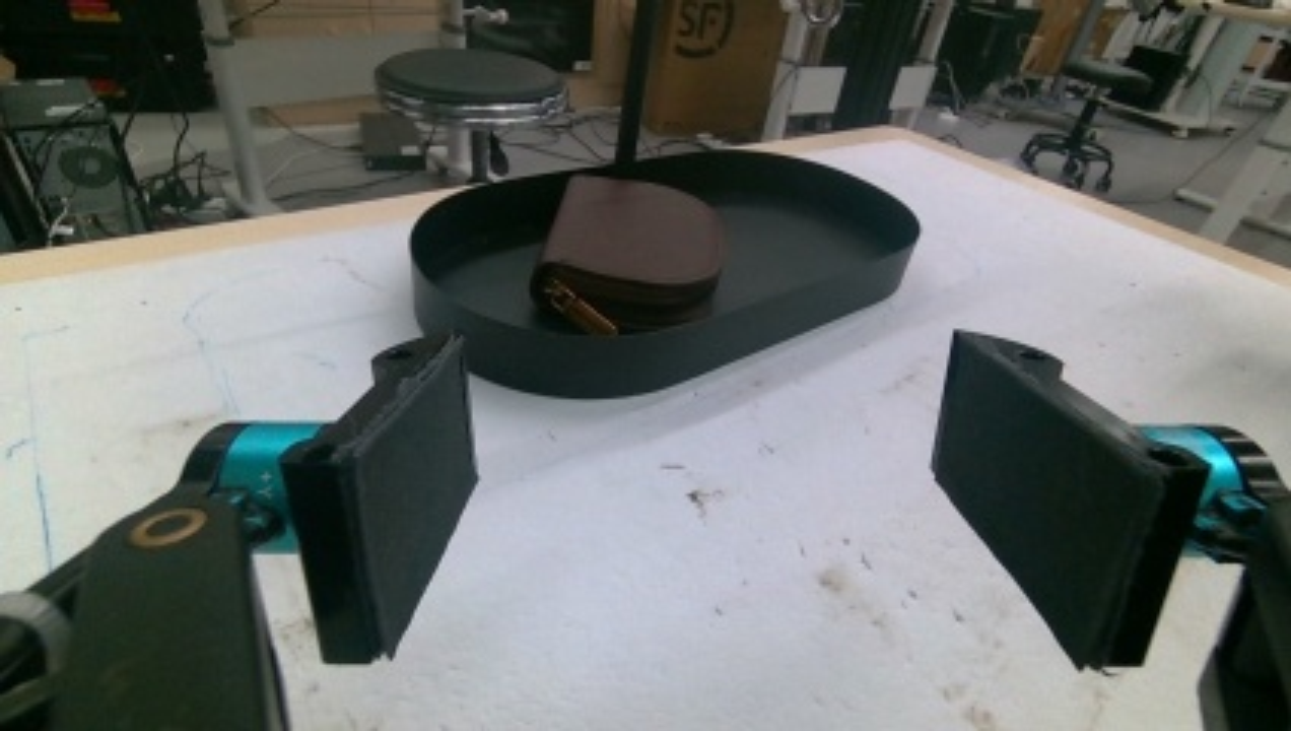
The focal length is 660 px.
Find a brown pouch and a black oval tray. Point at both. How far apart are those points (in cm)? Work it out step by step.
Brown pouch: at (634, 251), depth ≈ 30.9 cm
Black oval tray: at (823, 236), depth ≈ 42.6 cm
Offset in the image plane ≈ 12.4 cm
Depth offset = 42.6 - 30.9 = 11.7 cm
Straight-line distance = sqrt(offset in the image plane^2 + depth offset^2) = sqrt(12.4^2 + 11.7^2) = 17.0 cm
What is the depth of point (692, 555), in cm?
20.7
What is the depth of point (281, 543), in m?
0.076
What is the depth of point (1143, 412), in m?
0.305
